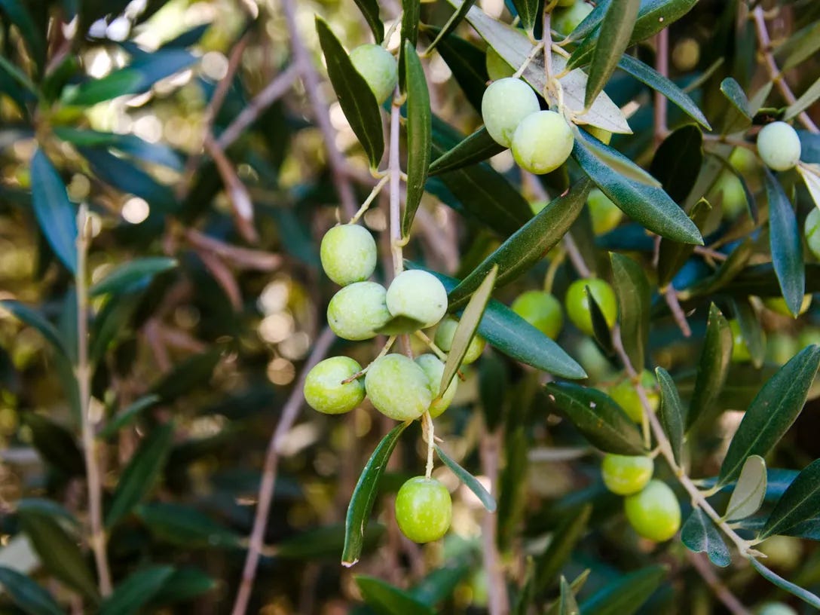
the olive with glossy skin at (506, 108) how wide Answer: Probably around 1.8 centimetres.
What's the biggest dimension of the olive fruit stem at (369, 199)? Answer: Looks like 1.7 centimetres.
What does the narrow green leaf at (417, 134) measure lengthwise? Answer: It's 5.5 centimetres long.
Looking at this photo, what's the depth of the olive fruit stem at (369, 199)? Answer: It's 32.2 centimetres away.
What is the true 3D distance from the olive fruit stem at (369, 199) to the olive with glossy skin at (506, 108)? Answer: approx 4.6 centimetres
